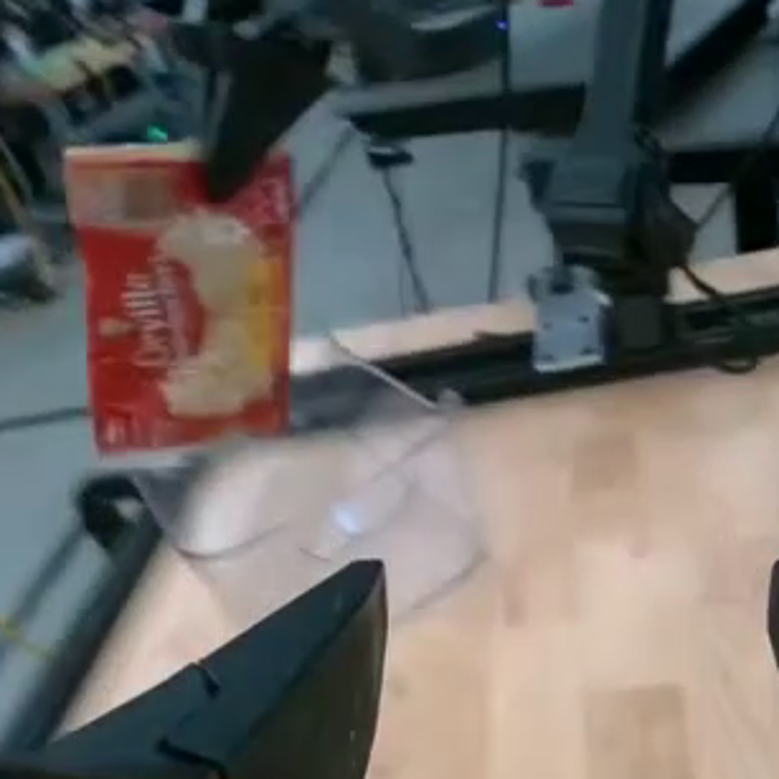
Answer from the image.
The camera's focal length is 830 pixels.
How wide do my fingers need to spread to hold the red snack packet? Report lengths in centimetres. -> Roughly 9.7 cm.
Quick question, how long is the red snack packet? Report lengths in centimetres. -> around 15.0 cm
